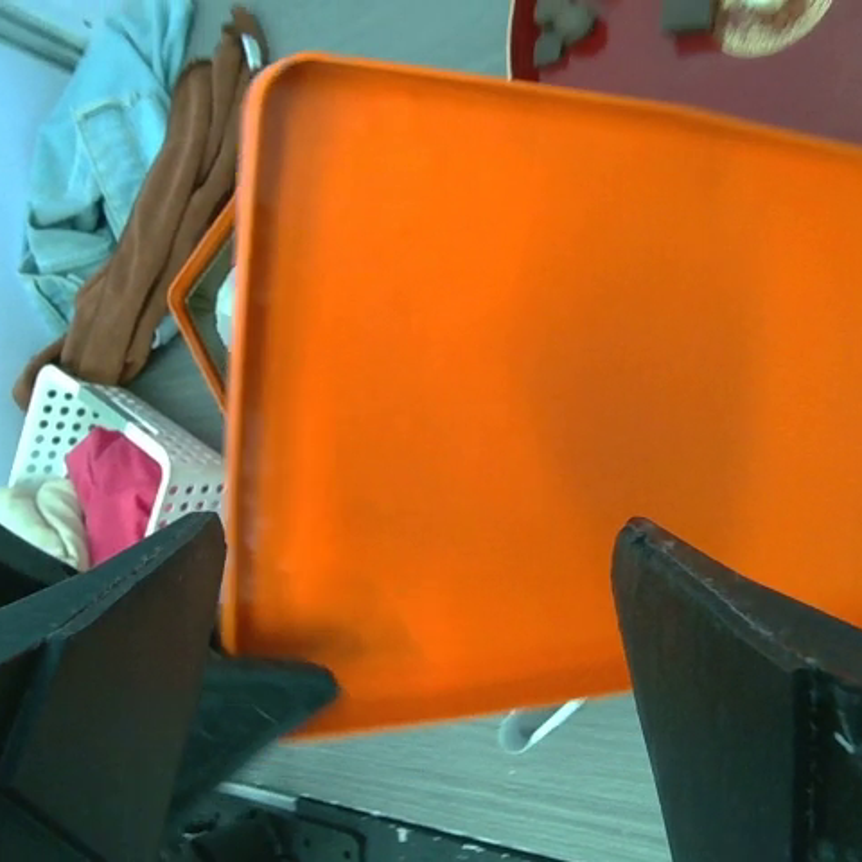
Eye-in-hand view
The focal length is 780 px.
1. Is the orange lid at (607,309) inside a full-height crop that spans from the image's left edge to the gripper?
no
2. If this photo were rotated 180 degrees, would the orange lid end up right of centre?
no
